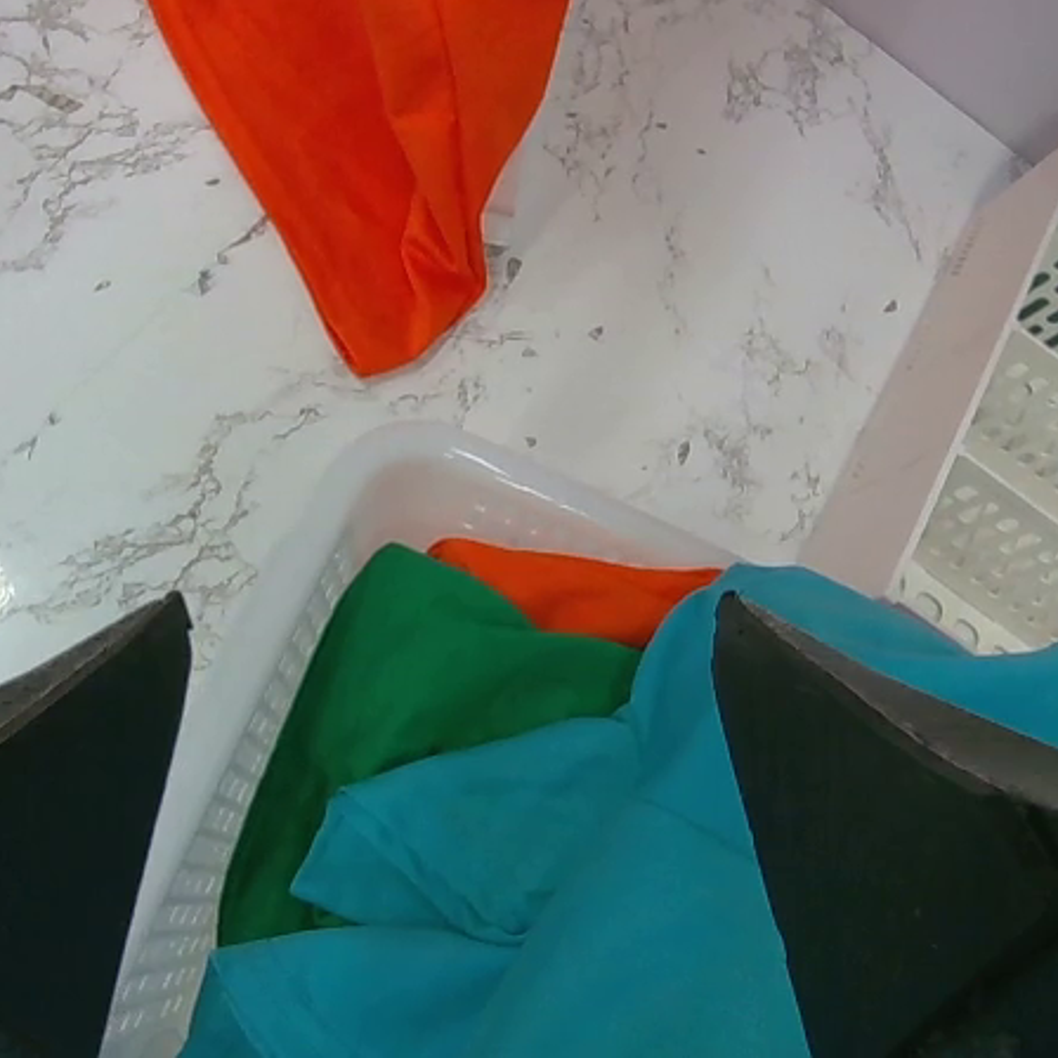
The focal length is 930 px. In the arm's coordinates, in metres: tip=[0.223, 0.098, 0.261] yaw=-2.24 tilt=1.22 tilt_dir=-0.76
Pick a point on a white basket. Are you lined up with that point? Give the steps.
White basket: at (277, 634)
Spot straight below the gripper: (330, 734)
Gap right in the image ≈ -0.022 m
Gap up in the image ≈ 0.027 m
Image right, in the arm's axes = (cos(yaw), sin(yaw)) = (cos(-2.24), sin(-2.24)) = (-0.620, -0.784)
Image up, in the arm's axes = (-sin(yaw), cos(yaw)) = (0.784, -0.620)
Move = gap right × image right + gap up × image up = -0.022 × (-0.620, -0.784) + 0.027 × (0.784, -0.620) = (0.035, 0.001) m
New position = tip + move = (0.223, 0.098) + (0.035, 0.001) = (0.258, 0.099) m
Distance to move = √(0.035² + 0.001²) = 0.035 m
Lined up (within 0.02 m)? 0.035 ≥ 0.02, so no
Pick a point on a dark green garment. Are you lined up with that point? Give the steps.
Dark green garment: at (419, 704)
Spot straight below the gripper: (330, 734)
Gap right in the image ≈ 0.028 m
Gap up in the image ≈ 0.008 m
Image right, in the arm's axes = (cos(yaw), sin(yaw)) = (cos(-2.24), sin(-2.24)) = (-0.620, -0.784)
Image up, in the arm's axes = (-sin(yaw), cos(yaw)) = (0.784, -0.620)
Move = gap right × image right + gap up × image up = 0.028 × (-0.620, -0.784) + 0.008 × (0.784, -0.620) = (-0.011, -0.027) m
New position = tip + move = (0.223, 0.098) + (-0.011, -0.027) = (0.212, 0.071) m
Distance to move = √((-0.011)² + (-0.027)²) = 0.029 m
Lined up (within 0.02 m)? 0.029 ≥ 0.02, so no
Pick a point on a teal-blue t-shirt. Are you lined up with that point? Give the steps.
Teal-blue t-shirt: at (584, 893)
Spot straight below the gripper: (330, 734)
Gap right in the image ≈ 0.063 m
Gap up in the image ≈ -0.049 m
Image right, in the arm's axes = (cos(yaw), sin(yaw)) = (cos(-2.24), sin(-2.24)) = (-0.620, -0.784)
Image up, in the arm's axes = (-sin(yaw), cos(yaw)) = (0.784, -0.620)
Move = gap right × image right + gap up × image up = 0.063 × (-0.620, -0.784) + (-0.049) × (0.784, -0.620) = (-0.077, -0.019) m
New position = tip + move = (0.223, 0.098) + (-0.077, -0.019) = (0.146, 0.079) m
Distance to move = √((-0.077)² + (-0.019)²) = 0.079 m
Lined up (within 0.02 m)? 0.079 ≥ 0.02, so no
